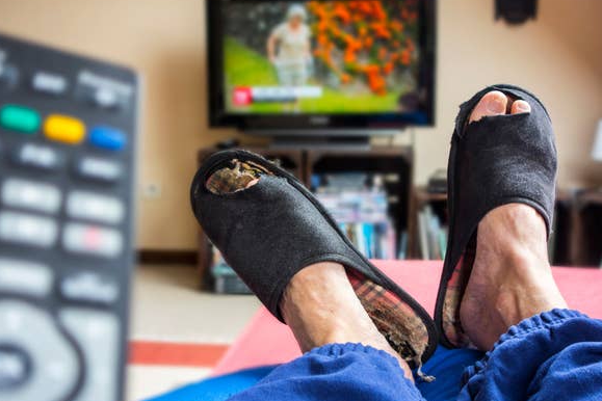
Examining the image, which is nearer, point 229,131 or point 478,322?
point 478,322

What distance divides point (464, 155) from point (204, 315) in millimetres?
1314

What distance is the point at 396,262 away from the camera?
0.56 m

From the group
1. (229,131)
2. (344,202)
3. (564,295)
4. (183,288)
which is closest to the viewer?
(564,295)

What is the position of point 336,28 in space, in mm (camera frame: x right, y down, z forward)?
(117, -573, 2268)

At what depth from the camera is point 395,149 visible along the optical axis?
2227mm

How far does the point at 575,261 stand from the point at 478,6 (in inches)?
36.5

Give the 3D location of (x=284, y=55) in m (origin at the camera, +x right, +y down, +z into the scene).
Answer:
(-0.06, -0.49, 2.31)

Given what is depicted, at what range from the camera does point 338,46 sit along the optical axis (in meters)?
2.28

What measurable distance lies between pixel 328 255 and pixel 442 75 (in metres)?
1.88

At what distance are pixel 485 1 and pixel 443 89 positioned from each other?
1.12 ft

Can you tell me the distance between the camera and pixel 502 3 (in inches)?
91.8

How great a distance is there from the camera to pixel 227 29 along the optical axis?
91.2 inches

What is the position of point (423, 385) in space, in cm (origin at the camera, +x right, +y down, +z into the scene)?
(10, 15, 54)

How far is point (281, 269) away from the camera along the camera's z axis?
612 millimetres

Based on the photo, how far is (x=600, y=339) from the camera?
17.7 inches

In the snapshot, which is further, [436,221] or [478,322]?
[436,221]

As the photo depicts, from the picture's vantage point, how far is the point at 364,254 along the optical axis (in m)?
0.62

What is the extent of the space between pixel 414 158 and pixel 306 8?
62cm

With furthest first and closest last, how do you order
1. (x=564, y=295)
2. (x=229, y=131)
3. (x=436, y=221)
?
(x=229, y=131) > (x=436, y=221) > (x=564, y=295)

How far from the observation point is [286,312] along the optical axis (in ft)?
1.96

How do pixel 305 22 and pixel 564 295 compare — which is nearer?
pixel 564 295

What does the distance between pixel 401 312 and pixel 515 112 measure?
24 centimetres
